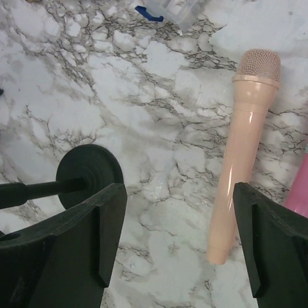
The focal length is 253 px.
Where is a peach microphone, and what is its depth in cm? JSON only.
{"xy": [242, 148], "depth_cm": 25.5}
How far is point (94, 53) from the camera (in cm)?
36.1
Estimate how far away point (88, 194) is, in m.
0.346
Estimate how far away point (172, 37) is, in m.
0.321
